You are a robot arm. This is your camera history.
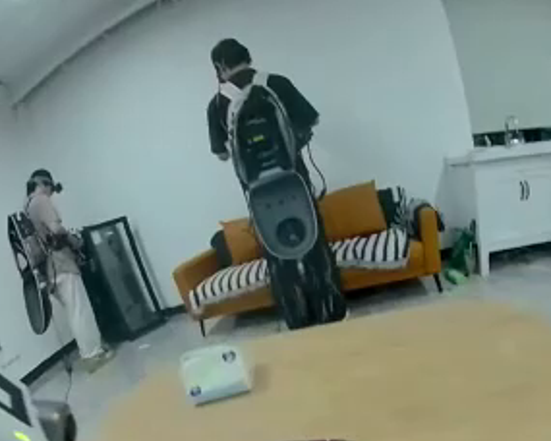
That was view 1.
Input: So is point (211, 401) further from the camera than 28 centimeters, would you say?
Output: Yes
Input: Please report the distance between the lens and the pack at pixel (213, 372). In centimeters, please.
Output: ~49.4 centimeters
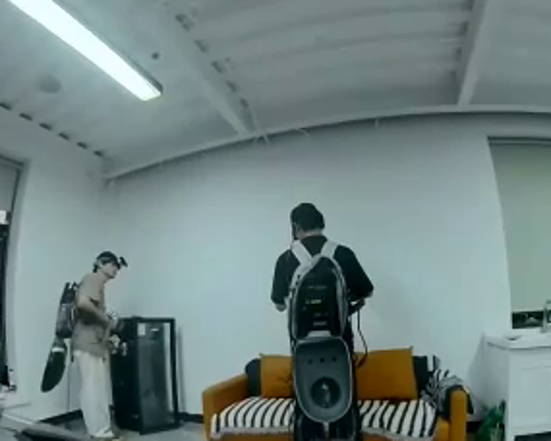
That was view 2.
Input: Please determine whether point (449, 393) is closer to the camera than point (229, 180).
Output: Yes
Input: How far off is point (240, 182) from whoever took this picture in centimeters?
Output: ~275.9 centimeters
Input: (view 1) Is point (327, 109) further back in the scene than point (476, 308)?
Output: Yes
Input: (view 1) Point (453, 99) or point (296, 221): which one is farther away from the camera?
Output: Point (453, 99)
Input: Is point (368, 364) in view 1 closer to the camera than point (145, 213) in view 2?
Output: Yes
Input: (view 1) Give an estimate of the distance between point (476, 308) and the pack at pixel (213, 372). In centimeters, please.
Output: ~56.0 centimeters
